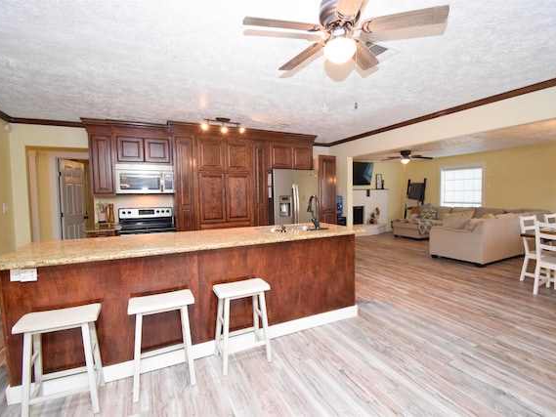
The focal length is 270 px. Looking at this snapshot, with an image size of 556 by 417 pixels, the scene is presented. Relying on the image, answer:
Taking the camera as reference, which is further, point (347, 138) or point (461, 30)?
point (347, 138)

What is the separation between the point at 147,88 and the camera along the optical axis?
2845 millimetres

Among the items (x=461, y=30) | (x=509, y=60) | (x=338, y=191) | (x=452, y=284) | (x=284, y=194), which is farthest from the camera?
(x=338, y=191)

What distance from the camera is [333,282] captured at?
113 inches

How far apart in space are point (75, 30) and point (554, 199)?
347 inches

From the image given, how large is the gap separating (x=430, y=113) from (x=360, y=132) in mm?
1343

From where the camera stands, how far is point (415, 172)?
910cm

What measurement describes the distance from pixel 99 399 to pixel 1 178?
337 centimetres

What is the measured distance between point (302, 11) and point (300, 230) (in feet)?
6.18

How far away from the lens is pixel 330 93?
3042mm

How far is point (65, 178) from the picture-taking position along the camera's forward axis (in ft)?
17.2

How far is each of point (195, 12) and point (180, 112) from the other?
2.20 m

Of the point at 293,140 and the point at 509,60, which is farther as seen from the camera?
the point at 293,140

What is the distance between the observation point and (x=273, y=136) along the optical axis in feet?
16.1

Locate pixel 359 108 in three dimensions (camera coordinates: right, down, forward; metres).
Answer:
(1.09, -1.34, 3.59)

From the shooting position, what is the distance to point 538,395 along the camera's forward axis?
175cm

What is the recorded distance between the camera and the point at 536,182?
6316 mm

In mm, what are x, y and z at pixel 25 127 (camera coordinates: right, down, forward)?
(-3576, -1153, 3910)

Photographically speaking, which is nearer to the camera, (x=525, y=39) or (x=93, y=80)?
(x=525, y=39)

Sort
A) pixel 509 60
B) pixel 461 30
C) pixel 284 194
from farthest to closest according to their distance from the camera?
pixel 284 194, pixel 509 60, pixel 461 30

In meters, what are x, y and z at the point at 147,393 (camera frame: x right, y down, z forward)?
(-0.91, 1.29, 1.90)

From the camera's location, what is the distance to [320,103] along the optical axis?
3356 millimetres

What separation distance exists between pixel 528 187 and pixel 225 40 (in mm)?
7961
